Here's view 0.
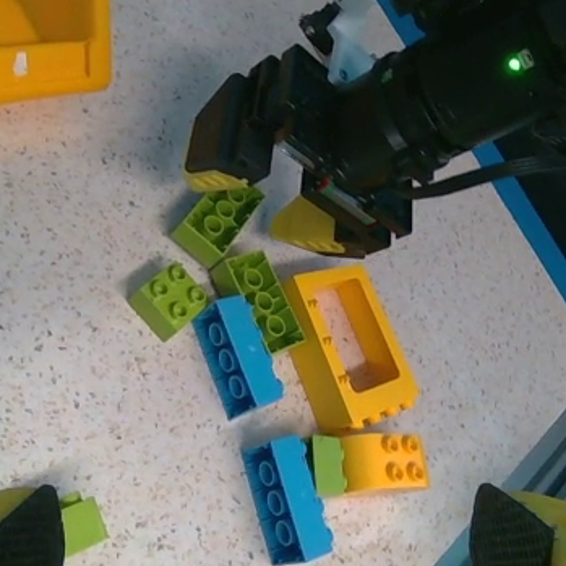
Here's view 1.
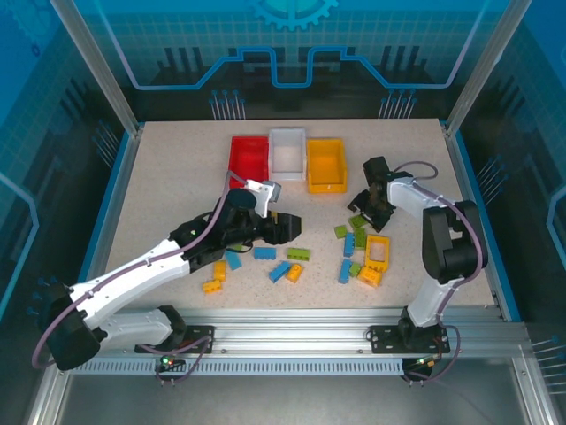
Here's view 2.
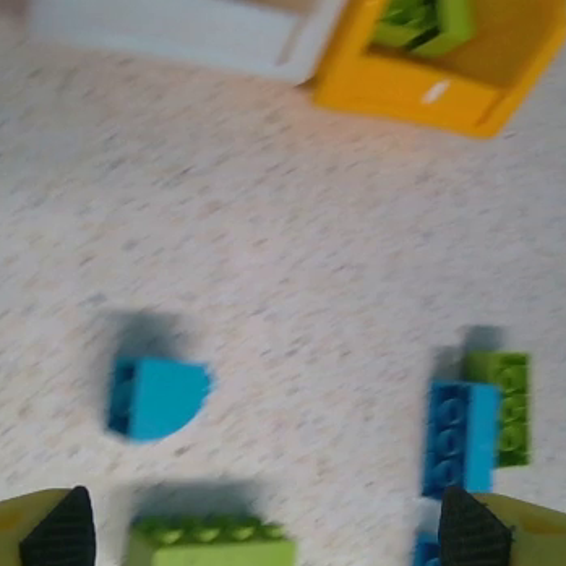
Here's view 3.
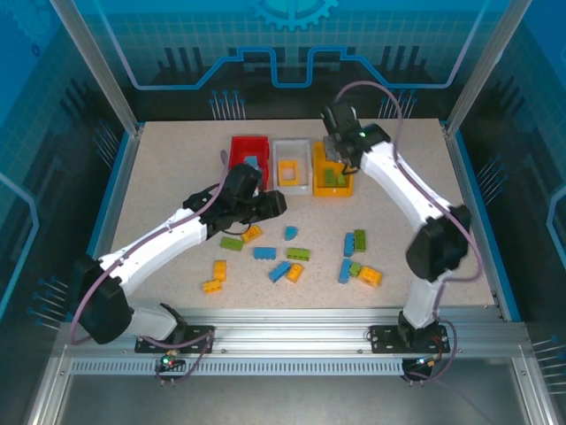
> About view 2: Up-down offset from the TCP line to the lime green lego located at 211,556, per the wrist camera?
You need 12.8 centimeters down.
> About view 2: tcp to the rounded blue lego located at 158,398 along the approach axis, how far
It's 12.3 centimeters.
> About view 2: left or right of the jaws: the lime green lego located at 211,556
Should be left.
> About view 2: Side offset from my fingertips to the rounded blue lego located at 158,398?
4.1 centimeters left to line up with the rounded blue lego located at 158,398.
